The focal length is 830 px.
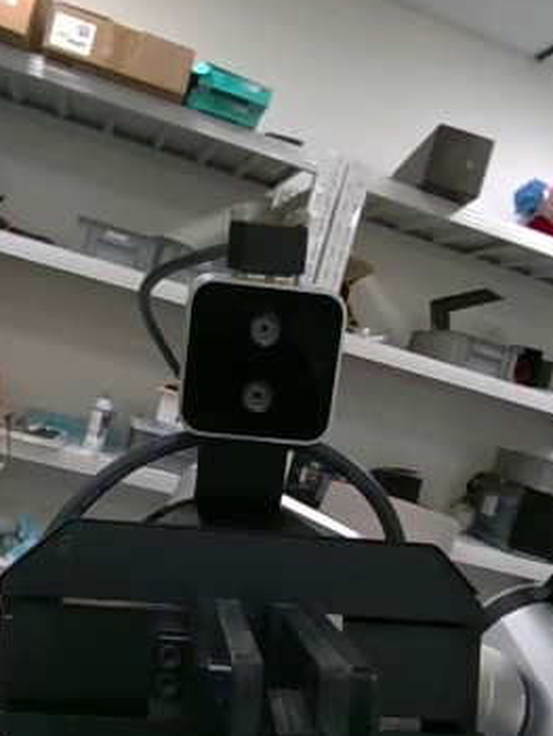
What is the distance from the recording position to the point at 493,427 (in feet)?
11.434

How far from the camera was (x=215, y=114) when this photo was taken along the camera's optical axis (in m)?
2.571

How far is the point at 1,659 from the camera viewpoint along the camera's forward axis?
0.180 m

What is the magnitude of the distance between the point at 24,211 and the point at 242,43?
0.942 meters

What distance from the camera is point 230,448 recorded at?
22.5 centimetres

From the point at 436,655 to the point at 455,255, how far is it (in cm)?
325.7

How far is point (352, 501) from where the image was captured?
2.543 meters

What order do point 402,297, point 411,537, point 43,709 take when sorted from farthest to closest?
point 402,297 > point 411,537 > point 43,709

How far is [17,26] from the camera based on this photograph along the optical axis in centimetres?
233.4

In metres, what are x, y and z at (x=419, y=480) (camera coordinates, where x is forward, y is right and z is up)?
(3.359, 0.583, -0.464)

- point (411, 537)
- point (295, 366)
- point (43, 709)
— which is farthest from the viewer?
point (411, 537)

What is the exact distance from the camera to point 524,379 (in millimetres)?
3197

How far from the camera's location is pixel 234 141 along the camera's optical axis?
263.2 centimetres

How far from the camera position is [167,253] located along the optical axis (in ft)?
9.120

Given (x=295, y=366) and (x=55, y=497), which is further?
(x=55, y=497)

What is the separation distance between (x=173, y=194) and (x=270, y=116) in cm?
43.4

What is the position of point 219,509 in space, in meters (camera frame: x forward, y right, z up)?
(0.234, -0.016, -0.041)

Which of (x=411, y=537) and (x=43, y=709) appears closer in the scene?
(x=43, y=709)

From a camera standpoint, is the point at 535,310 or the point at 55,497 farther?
the point at 535,310

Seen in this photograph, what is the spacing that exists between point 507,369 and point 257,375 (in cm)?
302.3

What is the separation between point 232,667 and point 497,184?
10.628 ft

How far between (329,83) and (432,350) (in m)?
1.002

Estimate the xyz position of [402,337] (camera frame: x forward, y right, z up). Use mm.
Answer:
(3237, 484, 110)
